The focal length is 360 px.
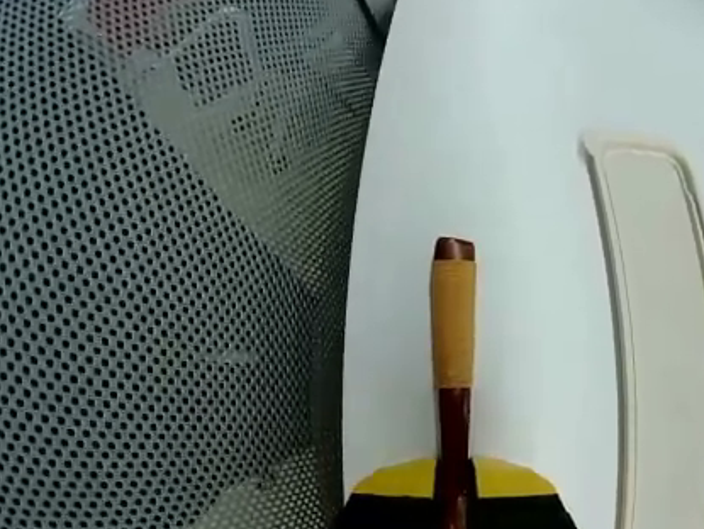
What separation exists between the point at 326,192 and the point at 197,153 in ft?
0.22

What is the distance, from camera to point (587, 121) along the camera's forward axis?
5.40 inches

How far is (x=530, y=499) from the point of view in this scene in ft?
0.22

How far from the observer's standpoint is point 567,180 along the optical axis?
131 millimetres

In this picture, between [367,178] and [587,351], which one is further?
[367,178]

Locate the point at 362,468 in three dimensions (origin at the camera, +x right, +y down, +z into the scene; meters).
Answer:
(0.000, 0.075, 0.118)

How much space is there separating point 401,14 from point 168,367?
0.23 m

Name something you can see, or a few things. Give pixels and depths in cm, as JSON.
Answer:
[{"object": "wooden utensil", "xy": [452, 348], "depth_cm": 11.4}, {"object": "white table", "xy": [513, 73], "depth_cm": 15.7}, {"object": "cream lid", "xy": [657, 345], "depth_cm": 9.9}]

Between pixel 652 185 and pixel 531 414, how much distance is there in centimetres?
11.8

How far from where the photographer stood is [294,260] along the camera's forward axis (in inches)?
6.09

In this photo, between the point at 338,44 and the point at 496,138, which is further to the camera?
the point at 338,44

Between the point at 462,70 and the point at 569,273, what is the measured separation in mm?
121

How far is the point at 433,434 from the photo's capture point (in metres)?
0.12

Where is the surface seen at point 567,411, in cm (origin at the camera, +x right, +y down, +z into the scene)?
(7.5, 5.3, 10.4)

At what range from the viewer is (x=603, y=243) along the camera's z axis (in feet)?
0.39

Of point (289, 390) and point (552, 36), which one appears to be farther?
point (552, 36)

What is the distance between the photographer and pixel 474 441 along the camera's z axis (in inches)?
4.36

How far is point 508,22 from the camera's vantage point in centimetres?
17.2
